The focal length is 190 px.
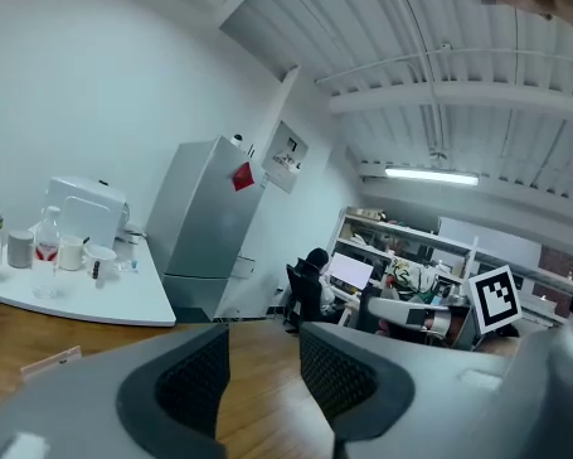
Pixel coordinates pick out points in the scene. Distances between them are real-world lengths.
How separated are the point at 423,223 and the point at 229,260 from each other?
4.057 metres

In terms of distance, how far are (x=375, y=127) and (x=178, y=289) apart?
3.024m

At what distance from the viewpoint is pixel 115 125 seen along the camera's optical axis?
920 millimetres

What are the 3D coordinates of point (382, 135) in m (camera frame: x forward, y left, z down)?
(2.586, -1.442, -1.383)

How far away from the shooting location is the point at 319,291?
187.3cm

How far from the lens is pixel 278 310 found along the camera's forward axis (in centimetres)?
264.5

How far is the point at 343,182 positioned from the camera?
3181mm

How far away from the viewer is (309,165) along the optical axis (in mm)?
2211

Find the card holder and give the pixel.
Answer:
[49, 361]

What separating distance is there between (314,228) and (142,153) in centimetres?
221.6

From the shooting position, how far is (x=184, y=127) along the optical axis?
1.282 m

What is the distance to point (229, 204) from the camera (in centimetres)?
115.1

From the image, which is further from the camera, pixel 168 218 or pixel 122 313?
pixel 168 218

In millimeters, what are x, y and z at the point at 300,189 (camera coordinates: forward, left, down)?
(2204, -165, -461)

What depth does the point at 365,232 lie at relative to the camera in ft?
11.447

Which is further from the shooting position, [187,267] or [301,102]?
[301,102]

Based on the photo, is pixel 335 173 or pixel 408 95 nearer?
pixel 408 95

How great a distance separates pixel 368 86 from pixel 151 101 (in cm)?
216.5
